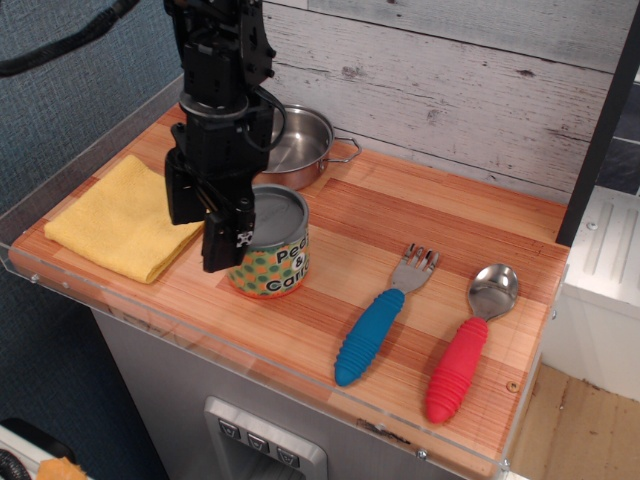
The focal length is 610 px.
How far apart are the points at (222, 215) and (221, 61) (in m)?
0.090
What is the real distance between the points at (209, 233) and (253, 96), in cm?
8.7
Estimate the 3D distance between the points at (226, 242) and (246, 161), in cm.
5.2
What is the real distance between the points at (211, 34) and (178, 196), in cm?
12.3
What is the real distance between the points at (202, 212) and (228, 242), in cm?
7.5
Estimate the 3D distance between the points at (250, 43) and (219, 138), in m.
0.060
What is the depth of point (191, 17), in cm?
33.9
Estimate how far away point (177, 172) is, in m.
0.404
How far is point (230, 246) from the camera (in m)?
0.393
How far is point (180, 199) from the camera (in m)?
0.422
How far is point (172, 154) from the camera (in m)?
0.407
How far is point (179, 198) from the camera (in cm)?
42.1
